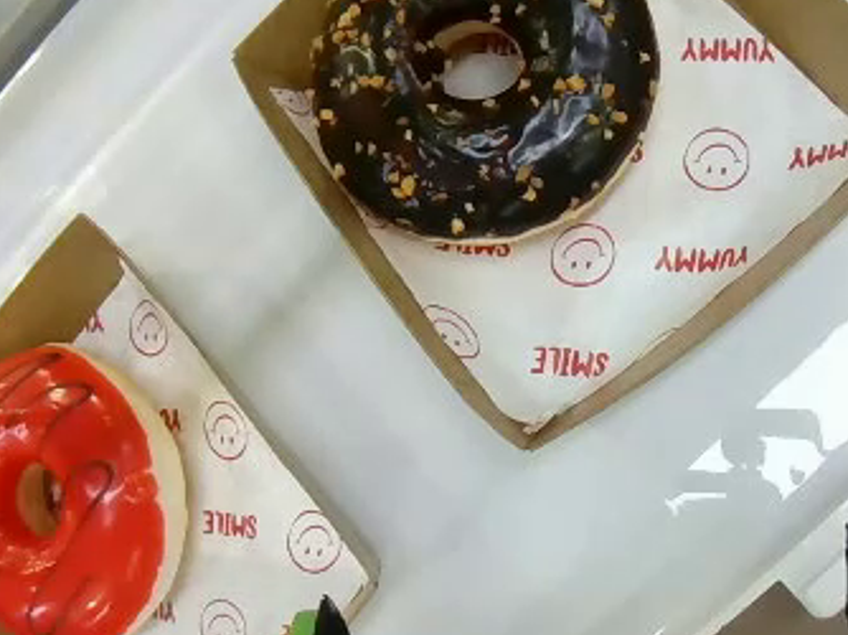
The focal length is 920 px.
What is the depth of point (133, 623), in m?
0.246
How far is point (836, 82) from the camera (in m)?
0.225
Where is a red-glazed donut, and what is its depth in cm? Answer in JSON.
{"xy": [59, 468], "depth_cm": 24.1}
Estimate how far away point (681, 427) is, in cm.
23.0
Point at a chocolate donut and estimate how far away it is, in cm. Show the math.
Pixel: (448, 166)
Endpoints: (316, 72), (656, 72)
Apparent size = 656 − 316 = 340 px
Actual size ≈ 8.7 cm
Distance = focal length × actual size / apparent size = 920 × 8.7 / 340 = 23.5 cm
